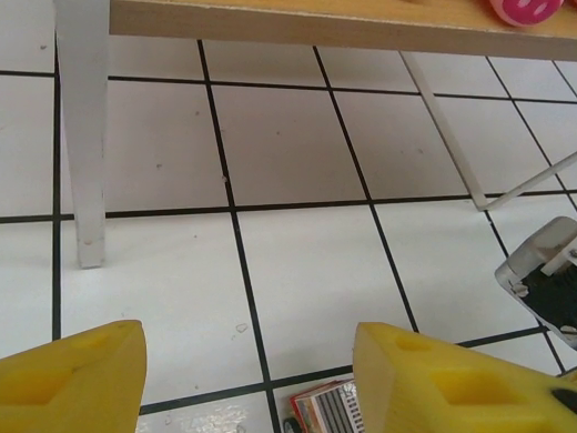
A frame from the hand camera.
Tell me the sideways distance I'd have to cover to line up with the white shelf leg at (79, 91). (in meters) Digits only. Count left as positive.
+0.046
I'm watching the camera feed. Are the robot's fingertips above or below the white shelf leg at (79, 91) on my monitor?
below
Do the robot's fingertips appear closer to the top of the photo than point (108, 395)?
yes
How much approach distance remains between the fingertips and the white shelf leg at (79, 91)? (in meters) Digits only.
0.047
